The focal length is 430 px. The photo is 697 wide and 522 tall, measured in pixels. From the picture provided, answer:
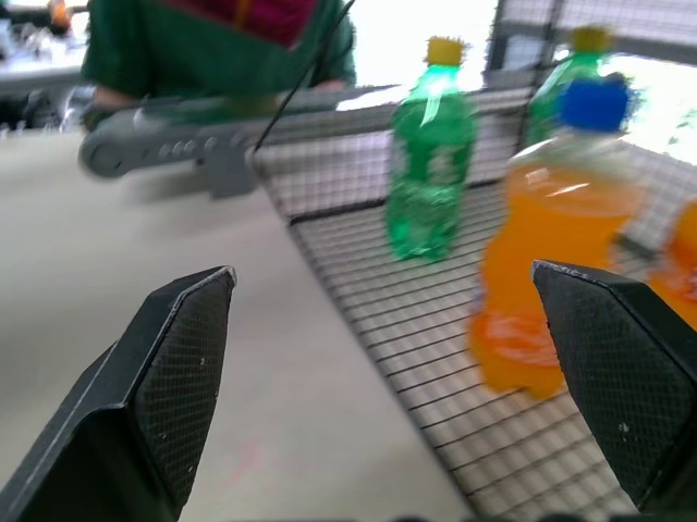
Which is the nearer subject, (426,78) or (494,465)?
(494,465)

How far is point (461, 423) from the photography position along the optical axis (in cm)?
22.5

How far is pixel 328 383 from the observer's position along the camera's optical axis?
0.24 metres

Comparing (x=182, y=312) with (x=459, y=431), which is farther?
(x=459, y=431)

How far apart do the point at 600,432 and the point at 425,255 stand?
27.1 centimetres

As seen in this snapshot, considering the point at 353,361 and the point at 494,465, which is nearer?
the point at 494,465

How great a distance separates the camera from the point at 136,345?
0.07m

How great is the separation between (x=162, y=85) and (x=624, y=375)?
92.7 centimetres

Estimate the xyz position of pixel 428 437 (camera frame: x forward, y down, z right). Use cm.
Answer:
(21.7, 9.1, 4.4)

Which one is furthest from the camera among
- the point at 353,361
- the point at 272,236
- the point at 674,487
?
the point at 272,236

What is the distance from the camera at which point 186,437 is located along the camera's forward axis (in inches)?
2.80

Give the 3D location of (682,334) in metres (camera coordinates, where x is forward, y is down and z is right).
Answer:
(0.064, 0.011, 0.051)

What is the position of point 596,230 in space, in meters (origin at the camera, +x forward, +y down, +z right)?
(0.179, -0.013, 0.106)

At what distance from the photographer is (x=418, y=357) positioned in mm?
263

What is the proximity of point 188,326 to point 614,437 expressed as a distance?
7.6 centimetres

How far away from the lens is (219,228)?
0.39 metres

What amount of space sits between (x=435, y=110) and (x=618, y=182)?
0.482 ft

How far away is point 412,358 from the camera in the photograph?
0.26 metres

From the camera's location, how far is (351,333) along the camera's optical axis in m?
0.28

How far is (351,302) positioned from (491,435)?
0.13 m

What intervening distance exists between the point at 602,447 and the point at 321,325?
0.22m

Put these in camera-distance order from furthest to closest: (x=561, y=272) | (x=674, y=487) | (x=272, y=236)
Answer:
1. (x=272, y=236)
2. (x=561, y=272)
3. (x=674, y=487)

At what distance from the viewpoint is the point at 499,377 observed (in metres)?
0.24
